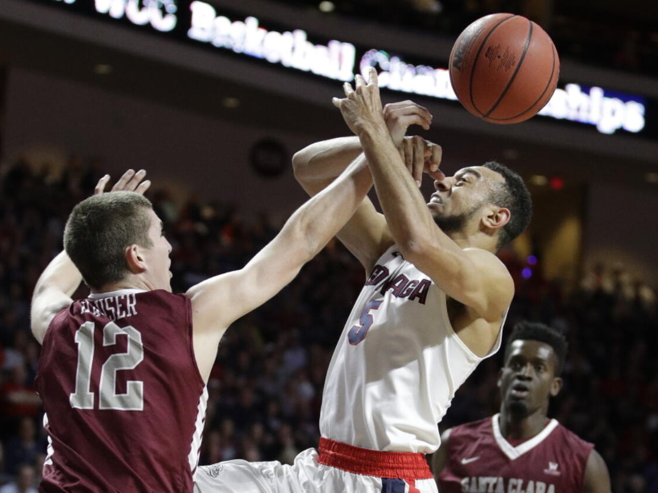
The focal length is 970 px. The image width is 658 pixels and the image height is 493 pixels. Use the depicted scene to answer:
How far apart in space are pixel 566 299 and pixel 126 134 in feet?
28.9

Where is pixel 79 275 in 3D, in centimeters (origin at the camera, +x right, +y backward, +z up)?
(-105, -403, -12)

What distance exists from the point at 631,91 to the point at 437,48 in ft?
12.7

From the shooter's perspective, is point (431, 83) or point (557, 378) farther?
point (431, 83)

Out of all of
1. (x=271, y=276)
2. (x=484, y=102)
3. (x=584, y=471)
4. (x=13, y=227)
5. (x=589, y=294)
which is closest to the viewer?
(x=271, y=276)

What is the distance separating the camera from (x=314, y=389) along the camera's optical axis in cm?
1245

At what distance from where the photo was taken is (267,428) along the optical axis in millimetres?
11328

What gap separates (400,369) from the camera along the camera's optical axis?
370cm

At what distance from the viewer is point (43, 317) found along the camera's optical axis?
3.54 m

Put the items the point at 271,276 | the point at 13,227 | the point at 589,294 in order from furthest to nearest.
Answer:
1. the point at 589,294
2. the point at 13,227
3. the point at 271,276

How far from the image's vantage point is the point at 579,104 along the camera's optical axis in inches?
684

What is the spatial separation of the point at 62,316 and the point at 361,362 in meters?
1.17

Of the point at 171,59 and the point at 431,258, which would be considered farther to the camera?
the point at 171,59

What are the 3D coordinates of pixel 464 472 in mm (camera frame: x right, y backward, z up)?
(789, -5643, -1318)

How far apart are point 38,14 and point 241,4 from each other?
3475mm

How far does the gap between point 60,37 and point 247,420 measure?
20.5 feet

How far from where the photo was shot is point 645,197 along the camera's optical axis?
20884mm

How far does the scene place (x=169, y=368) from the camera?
2965 mm

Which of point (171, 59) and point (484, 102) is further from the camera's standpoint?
point (171, 59)

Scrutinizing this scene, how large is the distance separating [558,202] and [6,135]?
458 inches

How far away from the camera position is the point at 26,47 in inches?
574

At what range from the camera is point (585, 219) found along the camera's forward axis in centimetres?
2063

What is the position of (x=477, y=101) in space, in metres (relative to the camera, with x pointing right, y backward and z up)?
(0.63, -4.09, 0.61)
